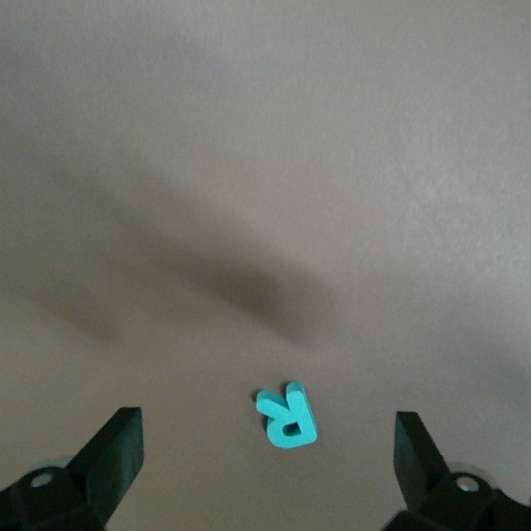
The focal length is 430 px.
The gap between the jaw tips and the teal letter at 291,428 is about 68 mm.
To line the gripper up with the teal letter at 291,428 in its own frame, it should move 7 mm to the right and 28 mm down.
